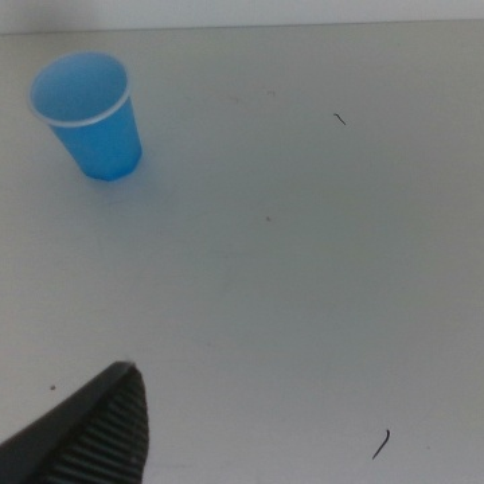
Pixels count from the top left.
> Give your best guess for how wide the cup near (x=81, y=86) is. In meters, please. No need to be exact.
0.06
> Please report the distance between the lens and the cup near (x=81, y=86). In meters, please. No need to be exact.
0.45
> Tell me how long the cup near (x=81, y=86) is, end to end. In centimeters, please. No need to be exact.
9
